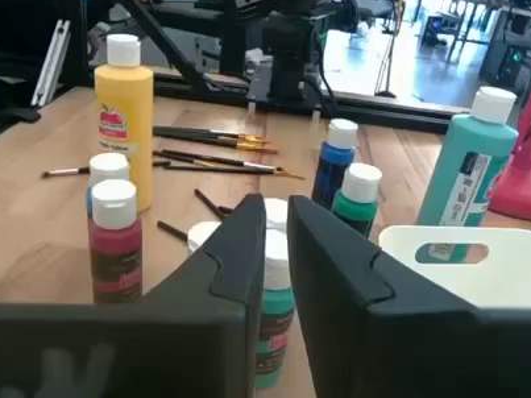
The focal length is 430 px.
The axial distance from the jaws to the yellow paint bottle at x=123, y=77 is 10.1 inches.
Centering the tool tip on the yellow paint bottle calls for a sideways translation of 4.3 inches to the left.
